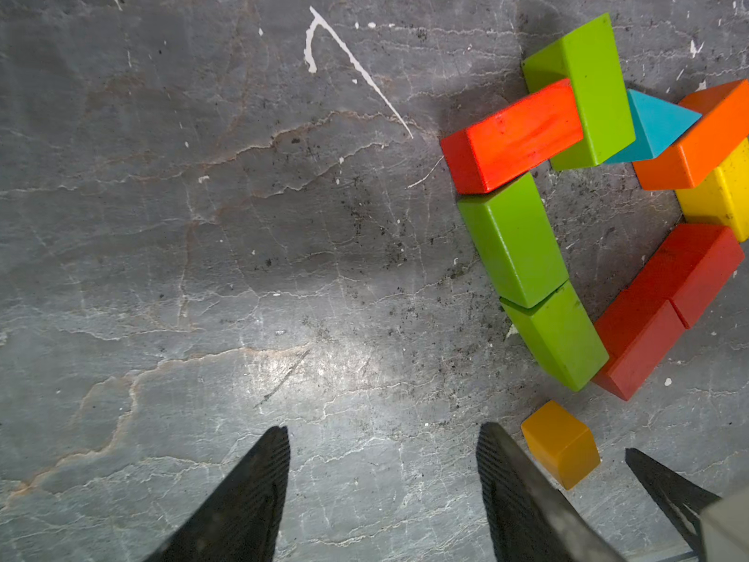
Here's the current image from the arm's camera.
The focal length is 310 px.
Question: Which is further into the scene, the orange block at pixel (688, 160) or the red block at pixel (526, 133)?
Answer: The orange block is further.

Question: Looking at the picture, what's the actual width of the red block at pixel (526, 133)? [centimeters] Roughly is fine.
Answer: 3 centimeters or so.

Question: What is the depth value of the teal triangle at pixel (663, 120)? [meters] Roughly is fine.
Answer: The camera is 0.17 meters from the teal triangle at pixel (663, 120).

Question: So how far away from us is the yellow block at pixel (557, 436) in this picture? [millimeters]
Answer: About 196 millimeters.

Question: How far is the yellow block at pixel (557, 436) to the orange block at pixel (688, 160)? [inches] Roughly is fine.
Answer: They're about 7 inches apart.

